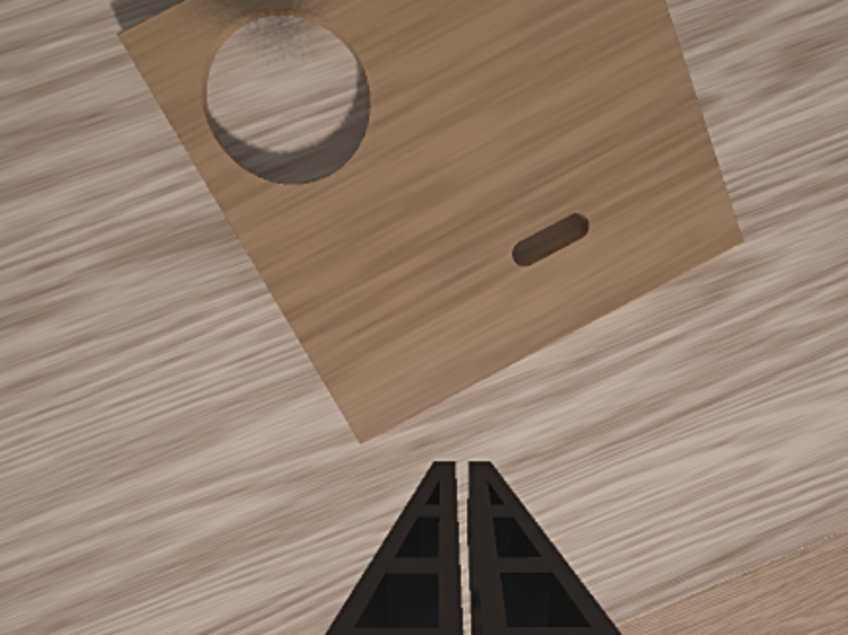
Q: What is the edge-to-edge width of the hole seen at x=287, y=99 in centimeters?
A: 4.5 centimetres
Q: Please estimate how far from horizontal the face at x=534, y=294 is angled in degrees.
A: 0°
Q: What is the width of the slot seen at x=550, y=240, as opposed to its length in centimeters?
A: 0.8 centimetres
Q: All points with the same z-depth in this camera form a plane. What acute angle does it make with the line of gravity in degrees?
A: 77°
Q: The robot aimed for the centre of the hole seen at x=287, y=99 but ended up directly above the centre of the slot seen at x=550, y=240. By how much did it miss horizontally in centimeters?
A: 8.5 centimetres
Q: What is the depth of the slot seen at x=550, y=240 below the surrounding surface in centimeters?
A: 0.7 centimetres
